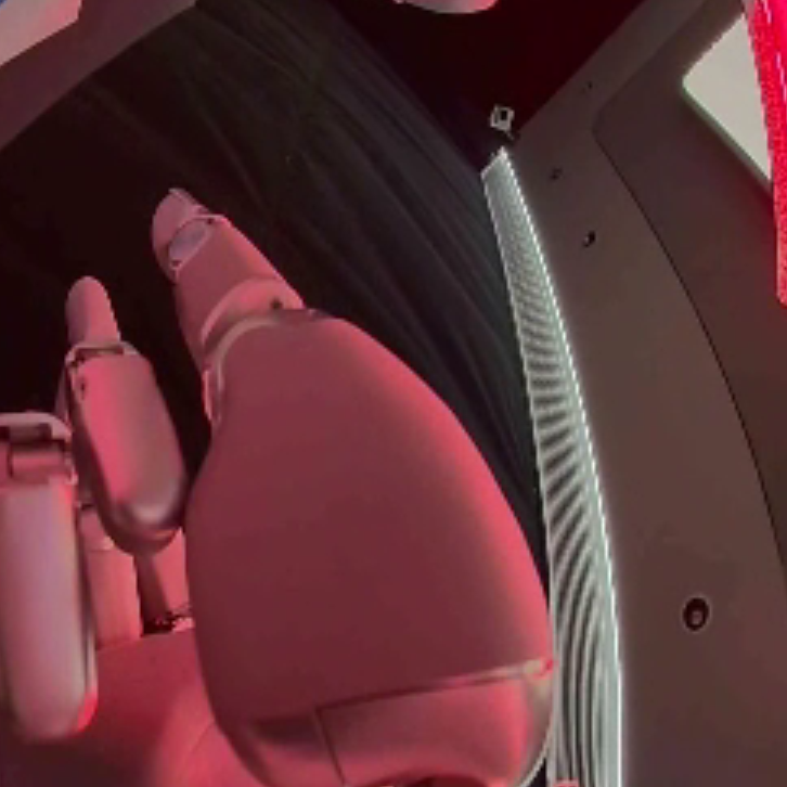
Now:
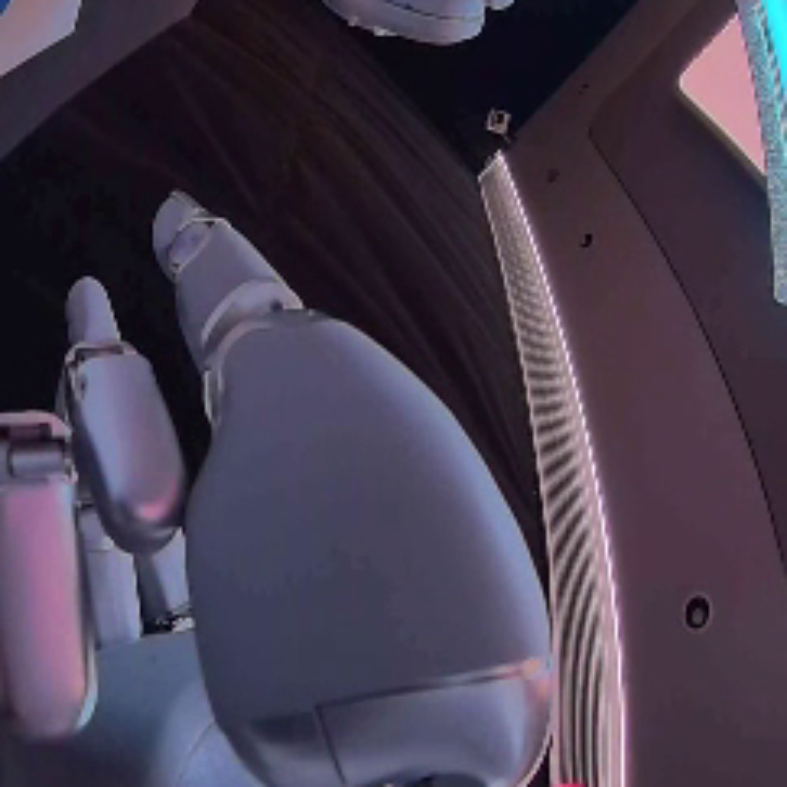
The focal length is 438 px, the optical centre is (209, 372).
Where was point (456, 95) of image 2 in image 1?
[461, 91]
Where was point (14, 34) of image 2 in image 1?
[17, 20]
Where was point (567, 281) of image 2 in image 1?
[569, 279]
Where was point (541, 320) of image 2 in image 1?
[542, 314]
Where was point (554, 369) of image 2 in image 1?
[554, 361]
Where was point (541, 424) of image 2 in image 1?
[541, 417]
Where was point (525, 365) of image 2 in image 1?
[526, 358]
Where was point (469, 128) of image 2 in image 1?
[473, 124]
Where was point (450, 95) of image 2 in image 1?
[454, 91]
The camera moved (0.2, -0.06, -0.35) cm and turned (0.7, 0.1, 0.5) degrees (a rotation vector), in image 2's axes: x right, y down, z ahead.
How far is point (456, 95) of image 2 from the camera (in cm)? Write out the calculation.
Same point in image 1: (461, 91)
Lens distortion: too large to triangulate
Depth by eye ≈ 224.4 cm
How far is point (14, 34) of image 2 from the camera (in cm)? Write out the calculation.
Same point in image 1: (17, 20)
Lens distortion: too large to triangulate
Depth by eye ≈ 26.3 cm
